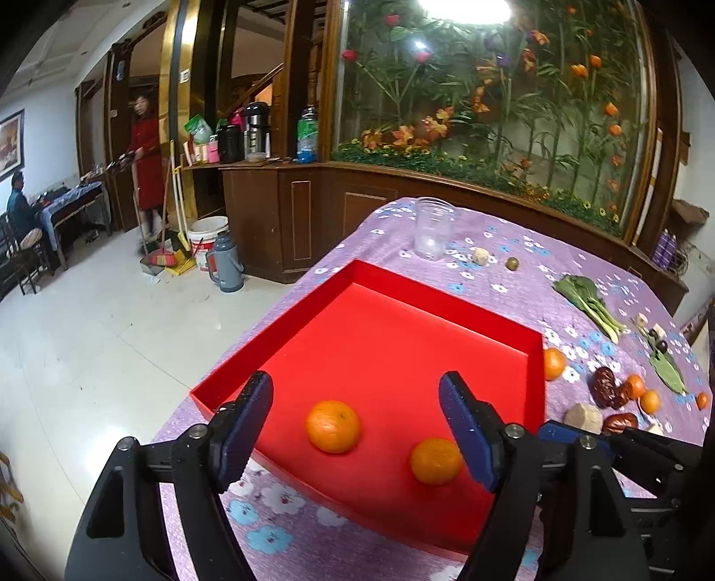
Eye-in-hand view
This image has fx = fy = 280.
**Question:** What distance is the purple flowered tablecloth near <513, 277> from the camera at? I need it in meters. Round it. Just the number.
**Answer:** 0.41

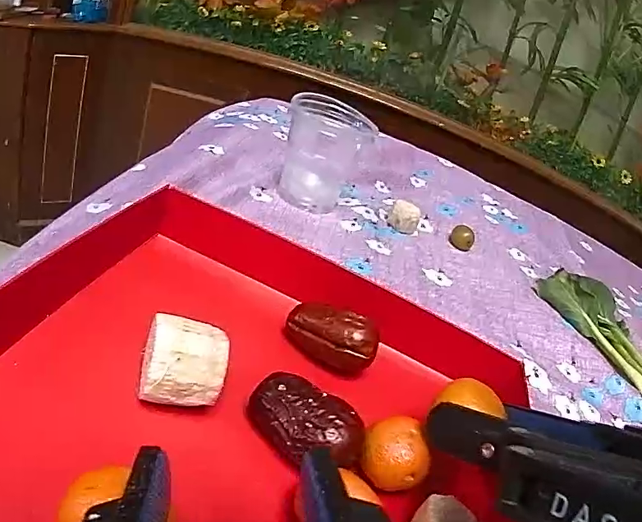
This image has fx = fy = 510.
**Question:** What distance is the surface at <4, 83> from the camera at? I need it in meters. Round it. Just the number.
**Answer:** 1.16

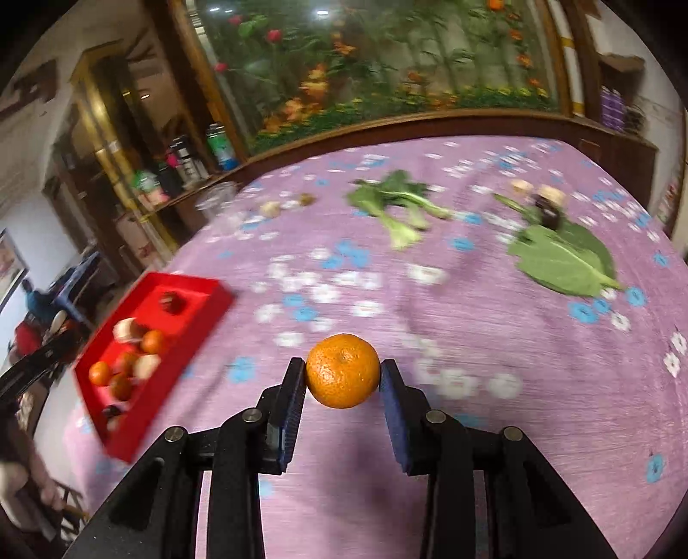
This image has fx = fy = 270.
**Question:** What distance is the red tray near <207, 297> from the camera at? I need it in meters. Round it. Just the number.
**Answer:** 0.26

